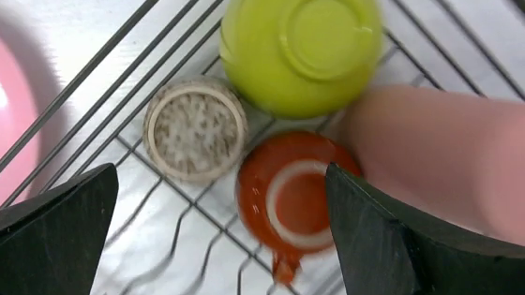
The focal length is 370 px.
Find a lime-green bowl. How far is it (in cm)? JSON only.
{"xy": [301, 49], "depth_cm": 20.2}
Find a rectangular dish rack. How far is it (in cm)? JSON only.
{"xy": [184, 286], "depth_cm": 29.4}
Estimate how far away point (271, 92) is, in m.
0.221
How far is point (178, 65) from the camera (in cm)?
27.4
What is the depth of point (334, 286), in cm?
30.8
